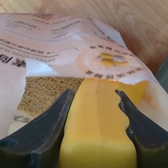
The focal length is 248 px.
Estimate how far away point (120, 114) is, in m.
0.103
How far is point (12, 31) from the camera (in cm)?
21.3
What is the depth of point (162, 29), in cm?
32.6
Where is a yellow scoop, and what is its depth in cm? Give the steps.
Pixel: (98, 155)
Endpoints: (63, 138), (134, 147)
Size in pixels = √((134 - 63)² + (147 - 138)²) = 72 px
Real size ≈ 2.2 cm
Depth = focal length × real size / size in pixels = 248 × 2.2 / 72 = 7.6 cm
